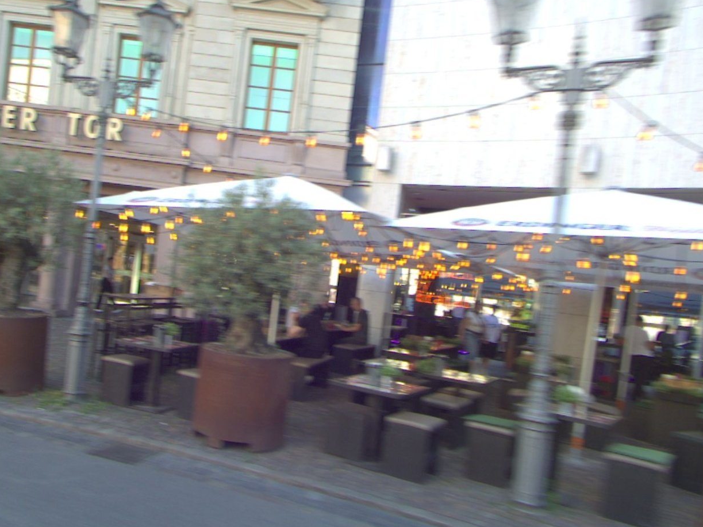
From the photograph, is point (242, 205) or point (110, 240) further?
point (110, 240)

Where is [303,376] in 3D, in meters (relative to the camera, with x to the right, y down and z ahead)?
(-0.68, 1.50, 7.76)

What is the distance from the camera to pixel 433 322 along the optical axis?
19642mm

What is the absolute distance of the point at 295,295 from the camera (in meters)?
5.19

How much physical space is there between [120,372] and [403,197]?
9947 mm

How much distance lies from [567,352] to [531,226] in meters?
7.83

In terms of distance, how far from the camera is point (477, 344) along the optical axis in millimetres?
12929

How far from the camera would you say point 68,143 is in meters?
13.3

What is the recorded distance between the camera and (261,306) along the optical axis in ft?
16.4

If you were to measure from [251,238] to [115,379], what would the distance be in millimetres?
2809

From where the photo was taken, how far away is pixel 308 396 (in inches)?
322

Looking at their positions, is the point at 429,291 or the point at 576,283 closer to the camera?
the point at 576,283

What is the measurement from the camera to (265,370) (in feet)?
17.2

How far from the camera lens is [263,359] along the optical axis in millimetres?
5236

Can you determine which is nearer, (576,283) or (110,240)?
(576,283)

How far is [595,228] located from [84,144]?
12.1m

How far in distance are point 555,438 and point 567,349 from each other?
302 inches

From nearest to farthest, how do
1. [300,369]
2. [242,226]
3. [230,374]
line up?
1. [242,226]
2. [230,374]
3. [300,369]

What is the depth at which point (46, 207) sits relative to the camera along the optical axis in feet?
20.6

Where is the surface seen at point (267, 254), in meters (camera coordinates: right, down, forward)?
(-0.74, -0.07, 4.95)

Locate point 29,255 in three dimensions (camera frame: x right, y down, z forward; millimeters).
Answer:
(-3805, -103, 6346)

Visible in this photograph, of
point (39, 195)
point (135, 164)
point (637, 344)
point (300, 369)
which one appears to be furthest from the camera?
point (135, 164)

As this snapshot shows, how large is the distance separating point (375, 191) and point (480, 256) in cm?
592
